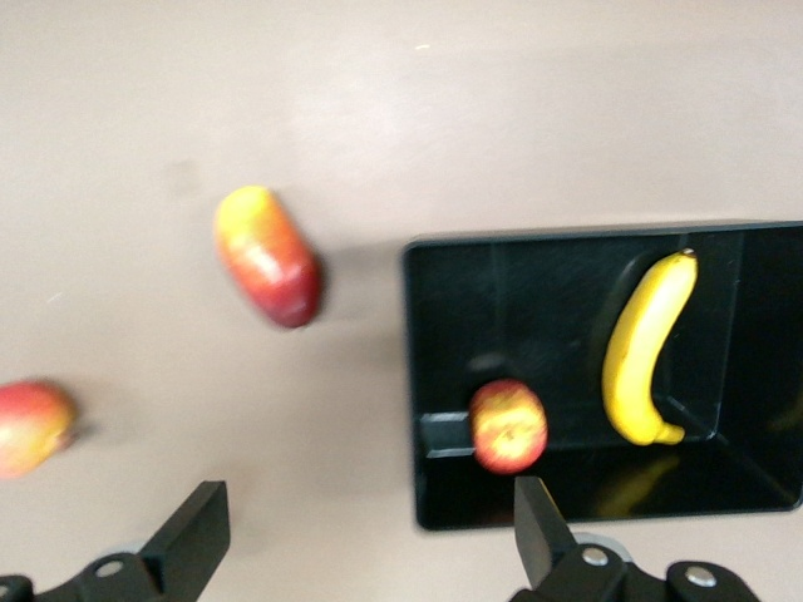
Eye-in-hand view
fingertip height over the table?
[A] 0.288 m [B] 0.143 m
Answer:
[A]
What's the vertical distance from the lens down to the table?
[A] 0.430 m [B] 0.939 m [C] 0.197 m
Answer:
[A]
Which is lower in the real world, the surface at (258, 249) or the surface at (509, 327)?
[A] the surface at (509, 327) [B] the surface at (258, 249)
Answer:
[A]
